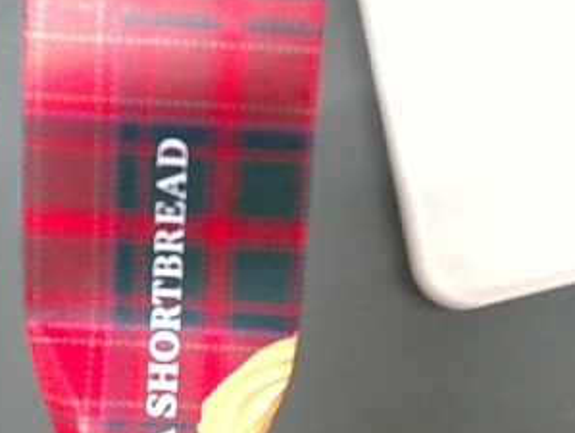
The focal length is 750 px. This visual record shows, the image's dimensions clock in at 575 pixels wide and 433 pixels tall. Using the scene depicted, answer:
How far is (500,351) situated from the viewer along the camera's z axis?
0.487m

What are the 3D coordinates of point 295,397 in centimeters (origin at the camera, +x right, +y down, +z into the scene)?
(0.4, 11.5, 47.5)

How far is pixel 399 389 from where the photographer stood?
483 mm

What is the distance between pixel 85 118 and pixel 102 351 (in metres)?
0.033

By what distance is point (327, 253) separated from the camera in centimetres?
46.2

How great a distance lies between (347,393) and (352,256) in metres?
0.089

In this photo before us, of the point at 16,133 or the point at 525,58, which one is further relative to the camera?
the point at 525,58

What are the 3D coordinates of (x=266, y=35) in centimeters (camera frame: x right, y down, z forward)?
(-0.3, -2.5, 10.3)

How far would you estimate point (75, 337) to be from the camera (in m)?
0.105

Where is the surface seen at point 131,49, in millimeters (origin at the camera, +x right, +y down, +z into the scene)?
(-21, -23, 100)

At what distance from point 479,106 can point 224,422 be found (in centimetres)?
38.1

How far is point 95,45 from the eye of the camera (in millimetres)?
100

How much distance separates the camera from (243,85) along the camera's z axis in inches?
4.06

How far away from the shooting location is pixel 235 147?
0.104 m

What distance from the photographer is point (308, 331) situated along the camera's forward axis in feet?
1.538

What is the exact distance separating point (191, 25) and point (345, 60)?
35.2cm

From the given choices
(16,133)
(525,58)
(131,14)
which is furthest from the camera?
(525,58)

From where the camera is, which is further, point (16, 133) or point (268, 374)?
point (16, 133)

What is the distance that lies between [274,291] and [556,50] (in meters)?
0.400

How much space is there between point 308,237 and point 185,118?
1.176 ft

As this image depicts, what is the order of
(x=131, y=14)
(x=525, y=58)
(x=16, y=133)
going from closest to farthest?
(x=131, y=14)
(x=16, y=133)
(x=525, y=58)

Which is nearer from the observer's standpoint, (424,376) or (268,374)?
(268,374)

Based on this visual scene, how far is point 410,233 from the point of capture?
464 millimetres
